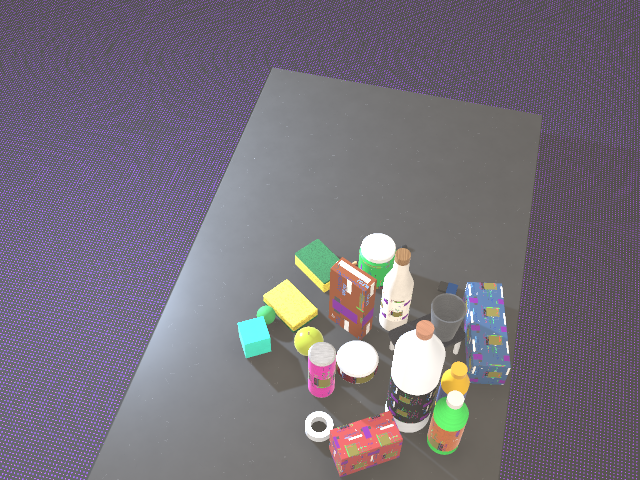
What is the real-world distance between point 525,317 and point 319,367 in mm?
1150

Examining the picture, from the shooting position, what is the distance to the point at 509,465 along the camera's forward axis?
215.5 centimetres

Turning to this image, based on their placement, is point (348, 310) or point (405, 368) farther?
point (348, 310)

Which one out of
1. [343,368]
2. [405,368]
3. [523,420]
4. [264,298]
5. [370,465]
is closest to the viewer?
[405,368]

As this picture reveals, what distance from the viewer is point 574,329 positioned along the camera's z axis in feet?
7.952

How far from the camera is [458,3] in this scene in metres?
3.435

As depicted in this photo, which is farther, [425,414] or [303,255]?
[303,255]

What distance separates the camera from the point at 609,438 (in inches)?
86.87

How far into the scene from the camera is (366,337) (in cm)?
167.4

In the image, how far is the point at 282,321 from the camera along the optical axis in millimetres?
1693

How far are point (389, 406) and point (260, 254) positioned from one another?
486 mm

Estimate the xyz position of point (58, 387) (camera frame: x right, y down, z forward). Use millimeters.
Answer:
(-748, 422, 2285)

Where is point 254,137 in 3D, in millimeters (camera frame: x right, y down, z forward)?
(-167, -261, 2037)

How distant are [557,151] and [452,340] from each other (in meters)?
1.514

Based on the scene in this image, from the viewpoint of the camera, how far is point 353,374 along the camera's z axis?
1.581 m

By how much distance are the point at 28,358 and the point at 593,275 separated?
1756 mm

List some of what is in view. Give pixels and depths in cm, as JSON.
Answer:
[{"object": "block", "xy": [254, 337], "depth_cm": 160.9}]

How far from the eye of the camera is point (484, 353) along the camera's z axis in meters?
1.569
